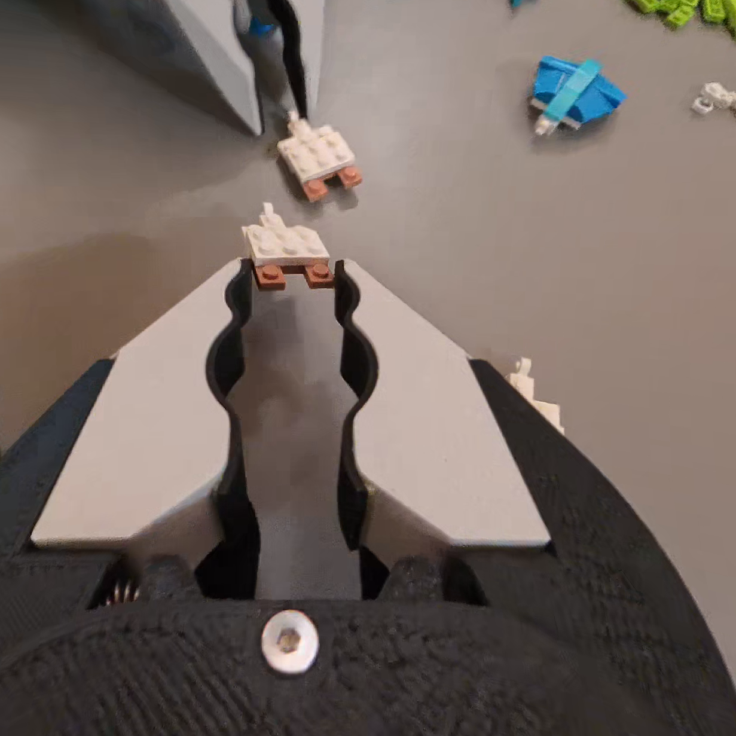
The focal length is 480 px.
Is distance camera to the spot at pixel <350, 76> smaller than 10 cm? True or false?
false
Is distance camera to the spot at pixel <130, 543> smaller than 3.1 cm? True or false?
false
Is distance camera to the spot at pixel <362, 556> smaller than 6 cm? True or false?
false
Is distance camera to the spot at pixel <264, 390> smaller than 36 cm? True or false?
true
Is distance camera to the spot at pixel <718, 631> smaller than 30 cm? True or false?
true
Is distance camera to the spot at pixel <659, 26> smaller than 50 cm? True or false?
true
Let me know the depth of the spot at pixel <460, 533>.
7.0 cm or so.
